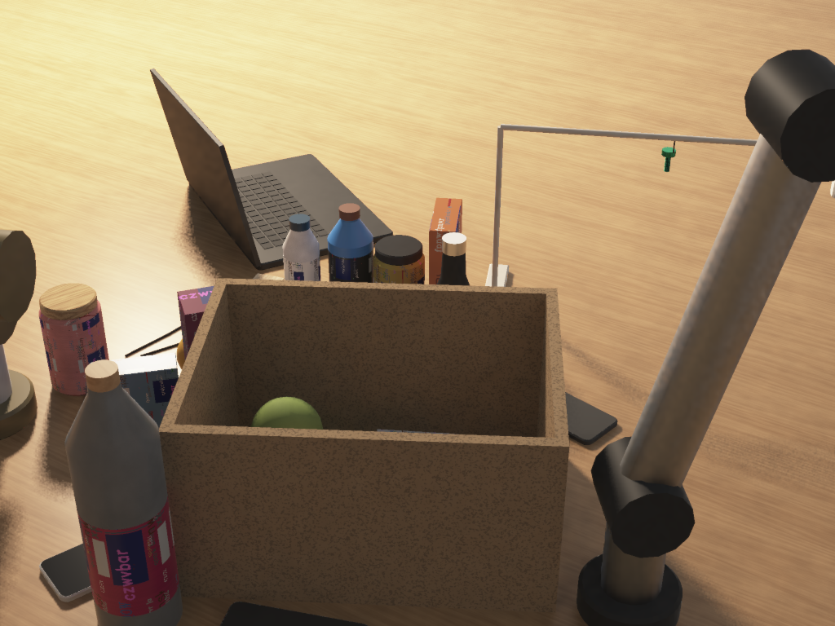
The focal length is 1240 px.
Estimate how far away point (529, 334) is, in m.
1.47
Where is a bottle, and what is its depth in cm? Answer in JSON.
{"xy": [123, 505], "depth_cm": 117.5}
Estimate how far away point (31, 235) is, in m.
2.02
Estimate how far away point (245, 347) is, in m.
1.50
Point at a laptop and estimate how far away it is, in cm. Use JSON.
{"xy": [258, 188], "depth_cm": 214.4}
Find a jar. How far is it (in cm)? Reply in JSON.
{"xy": [72, 335], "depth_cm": 158.5}
